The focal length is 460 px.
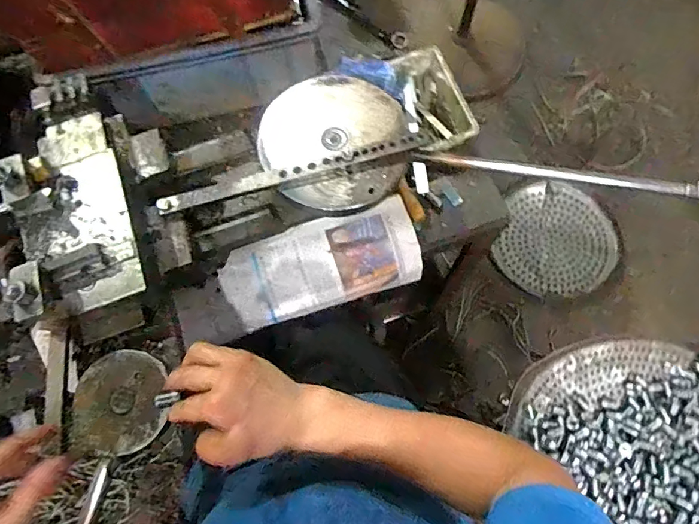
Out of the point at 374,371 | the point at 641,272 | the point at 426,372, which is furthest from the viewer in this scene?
the point at 641,272

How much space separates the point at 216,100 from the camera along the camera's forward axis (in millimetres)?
723

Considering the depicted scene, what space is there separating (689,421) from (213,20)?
2.765 ft

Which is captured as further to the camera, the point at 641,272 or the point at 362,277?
the point at 641,272

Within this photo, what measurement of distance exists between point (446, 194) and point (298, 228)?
23.9 centimetres

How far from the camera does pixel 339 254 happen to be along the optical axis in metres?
0.654

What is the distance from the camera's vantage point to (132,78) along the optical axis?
2.098 ft

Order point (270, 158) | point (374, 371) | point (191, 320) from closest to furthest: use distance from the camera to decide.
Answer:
point (270, 158)
point (191, 320)
point (374, 371)

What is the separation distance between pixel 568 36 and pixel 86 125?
70.35 inches

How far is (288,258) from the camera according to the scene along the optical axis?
645 mm

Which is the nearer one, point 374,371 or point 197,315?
point 197,315

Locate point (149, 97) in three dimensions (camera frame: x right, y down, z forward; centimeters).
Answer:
(-29.3, -24.1, 67.0)

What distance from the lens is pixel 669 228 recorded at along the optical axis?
4.744ft

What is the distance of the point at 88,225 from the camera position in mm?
496

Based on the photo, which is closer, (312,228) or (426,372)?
(312,228)

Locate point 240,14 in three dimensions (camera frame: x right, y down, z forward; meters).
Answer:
(-0.148, -0.339, 0.627)

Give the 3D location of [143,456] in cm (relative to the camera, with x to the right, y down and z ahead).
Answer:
(-21.0, 19.9, 46.9)

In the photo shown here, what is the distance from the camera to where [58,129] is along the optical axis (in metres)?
0.581

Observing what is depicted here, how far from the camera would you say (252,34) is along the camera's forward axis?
66.0 centimetres

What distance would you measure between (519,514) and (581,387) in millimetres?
407

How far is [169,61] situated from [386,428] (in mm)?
572

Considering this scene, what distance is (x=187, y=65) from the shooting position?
0.659 meters

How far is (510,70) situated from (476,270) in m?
0.834
